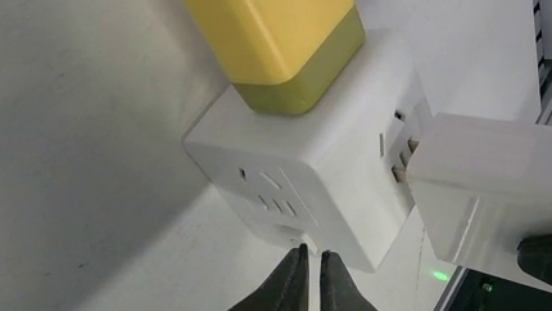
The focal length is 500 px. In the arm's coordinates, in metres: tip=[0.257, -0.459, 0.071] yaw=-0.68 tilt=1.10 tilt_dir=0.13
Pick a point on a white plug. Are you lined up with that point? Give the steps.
White plug: at (308, 179)
Going straight down, the gripper lands at: (196, 233)
Offset right in the picture ≈ -0.003 m
Offset up in the picture ≈ 0.025 m
Picture right, in the arm's axes = (cos(yaw), sin(yaw)) = (cos(-0.68), sin(-0.68)) = (0.778, -0.629)
Picture up, in the arm's axes = (-sin(yaw), cos(yaw)) = (0.629, 0.778)
Move = offset right * picture right + offset up * picture up = -0.003 * (0.778, -0.629) + 0.025 * (0.629, 0.778) = (0.013, 0.021) m
Goal = tip + move = (0.257, -0.459) + (0.013, 0.021) = (0.270, -0.438) m
Length of the move = sqrt(0.013^2 + 0.021^2) = 0.025 m
Lined up (within 0.02 m)? 0.025 >= 0.02, so no
